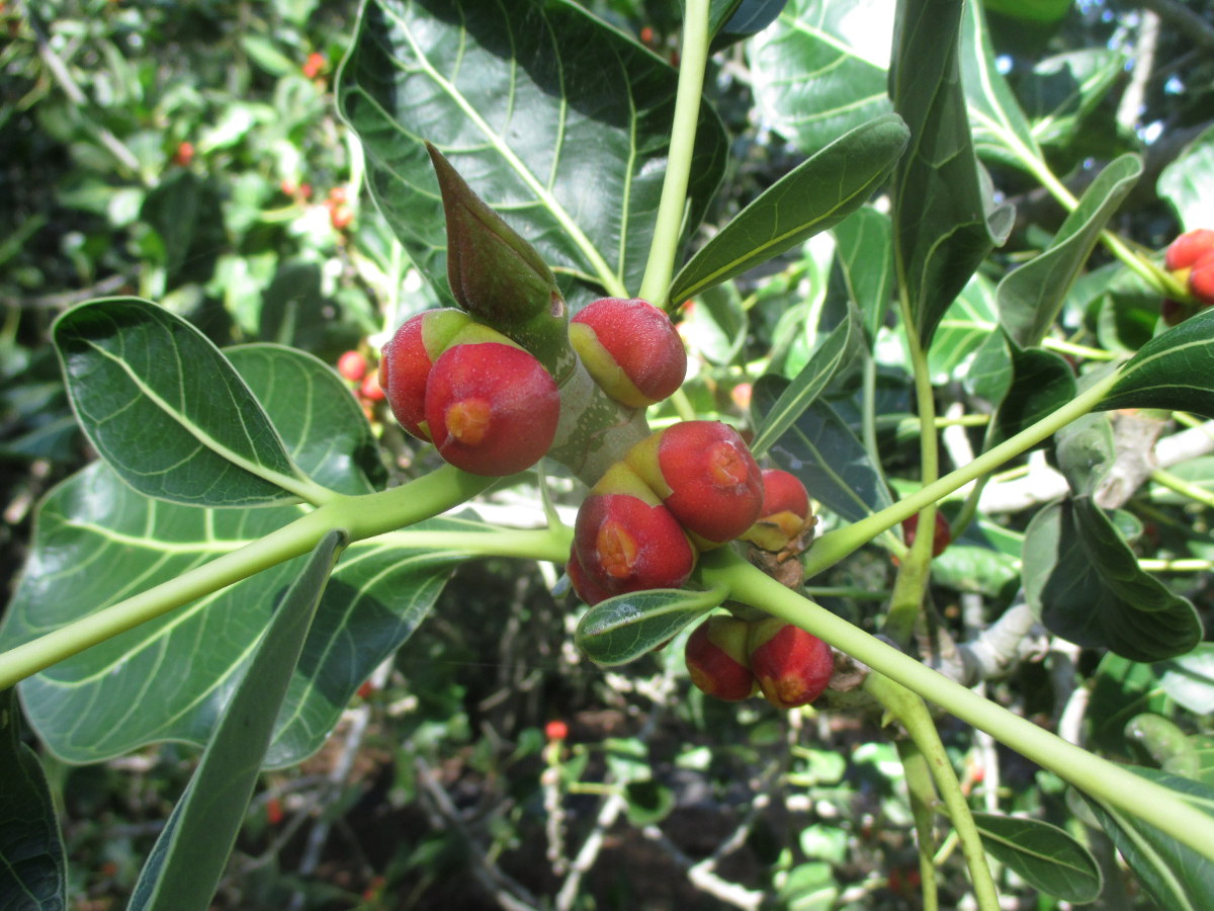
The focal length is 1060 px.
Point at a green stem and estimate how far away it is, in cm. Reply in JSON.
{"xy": [948, 482], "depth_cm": 15.2}
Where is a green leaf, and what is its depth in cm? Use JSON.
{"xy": [169, 407], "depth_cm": 15.8}
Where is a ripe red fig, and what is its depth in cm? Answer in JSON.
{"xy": [627, 539], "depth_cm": 13.8}
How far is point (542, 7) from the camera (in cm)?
19.5
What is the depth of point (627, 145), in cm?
20.3
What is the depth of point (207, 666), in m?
0.199
